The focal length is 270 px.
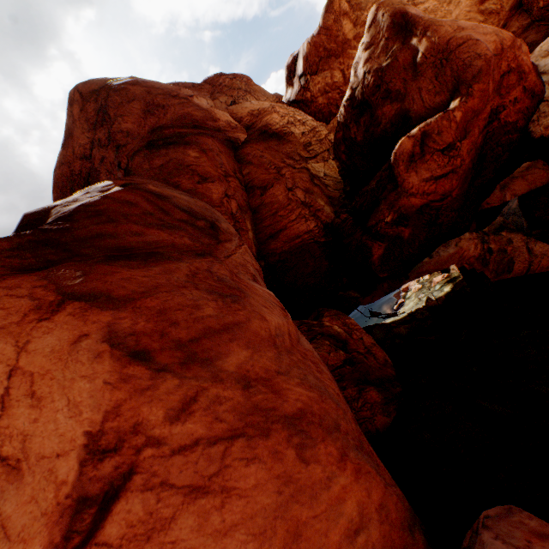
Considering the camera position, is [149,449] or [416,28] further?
[416,28]

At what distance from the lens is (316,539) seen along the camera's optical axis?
5332 mm

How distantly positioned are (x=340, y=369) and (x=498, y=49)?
16360mm

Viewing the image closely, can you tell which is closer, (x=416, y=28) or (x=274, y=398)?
(x=274, y=398)

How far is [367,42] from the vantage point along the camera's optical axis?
15016mm

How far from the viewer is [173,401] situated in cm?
589

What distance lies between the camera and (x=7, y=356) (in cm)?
586

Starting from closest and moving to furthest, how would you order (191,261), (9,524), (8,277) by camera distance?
1. (9,524)
2. (8,277)
3. (191,261)

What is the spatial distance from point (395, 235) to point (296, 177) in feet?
28.7

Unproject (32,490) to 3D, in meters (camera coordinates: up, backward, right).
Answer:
(-3.96, -5.04, -4.45)

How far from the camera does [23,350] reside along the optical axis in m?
5.94

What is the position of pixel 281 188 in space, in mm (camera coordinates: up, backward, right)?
(6163, -19625, 521)

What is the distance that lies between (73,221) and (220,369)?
727 centimetres

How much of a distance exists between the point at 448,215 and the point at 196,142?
1586cm

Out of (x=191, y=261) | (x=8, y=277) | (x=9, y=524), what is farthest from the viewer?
(x=191, y=261)

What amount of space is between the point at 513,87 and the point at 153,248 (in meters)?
18.2

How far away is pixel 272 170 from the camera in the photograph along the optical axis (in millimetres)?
19984

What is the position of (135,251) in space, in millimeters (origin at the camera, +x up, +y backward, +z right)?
(743, -8969, -4554)

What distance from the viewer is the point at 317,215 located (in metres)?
19.9

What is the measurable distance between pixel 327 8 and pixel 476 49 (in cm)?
1939

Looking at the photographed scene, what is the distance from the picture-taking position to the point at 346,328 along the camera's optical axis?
1612 cm

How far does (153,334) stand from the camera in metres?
6.74
